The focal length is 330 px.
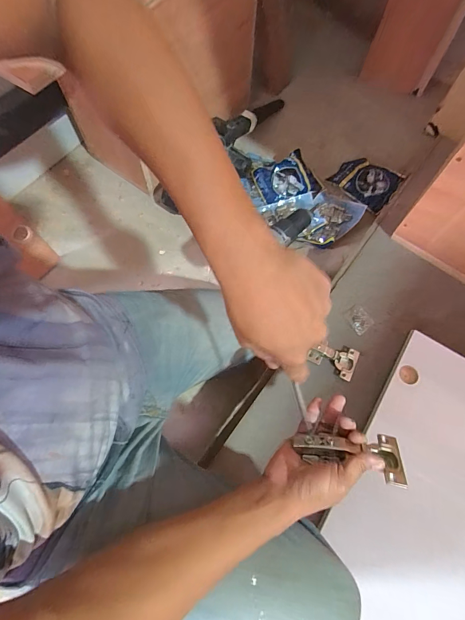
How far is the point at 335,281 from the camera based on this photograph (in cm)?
69.8

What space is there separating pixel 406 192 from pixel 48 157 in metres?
0.94

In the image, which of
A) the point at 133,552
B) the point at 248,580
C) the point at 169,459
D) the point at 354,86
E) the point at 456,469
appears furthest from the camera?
the point at 354,86

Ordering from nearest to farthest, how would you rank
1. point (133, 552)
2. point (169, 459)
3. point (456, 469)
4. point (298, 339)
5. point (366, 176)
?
point (298, 339) < point (133, 552) < point (169, 459) < point (456, 469) < point (366, 176)

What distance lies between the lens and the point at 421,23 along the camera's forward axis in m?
1.01

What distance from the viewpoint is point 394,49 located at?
1113mm

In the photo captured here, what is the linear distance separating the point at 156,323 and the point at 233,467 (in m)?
0.27

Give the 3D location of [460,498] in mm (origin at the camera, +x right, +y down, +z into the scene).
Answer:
(381, 315, 556)

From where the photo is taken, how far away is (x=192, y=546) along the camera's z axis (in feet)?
1.00

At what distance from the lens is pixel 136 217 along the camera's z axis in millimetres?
887

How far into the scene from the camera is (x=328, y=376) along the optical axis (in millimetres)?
619

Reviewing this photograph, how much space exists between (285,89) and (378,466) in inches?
45.35

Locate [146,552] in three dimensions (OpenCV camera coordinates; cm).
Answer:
(-7.6, 21.5, 29.5)

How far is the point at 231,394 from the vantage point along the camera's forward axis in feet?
2.25

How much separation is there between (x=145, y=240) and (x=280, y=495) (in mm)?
689

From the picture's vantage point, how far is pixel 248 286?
0.791ft

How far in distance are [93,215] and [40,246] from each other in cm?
17.9

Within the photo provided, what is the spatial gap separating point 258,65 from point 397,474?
114.9 cm

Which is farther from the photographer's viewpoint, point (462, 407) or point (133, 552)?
point (462, 407)

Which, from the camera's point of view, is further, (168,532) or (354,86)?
(354,86)

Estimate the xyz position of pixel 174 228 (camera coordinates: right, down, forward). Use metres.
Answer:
(-0.149, -0.210, 0.856)

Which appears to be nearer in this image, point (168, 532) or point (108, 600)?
point (108, 600)

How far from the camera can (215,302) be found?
584mm
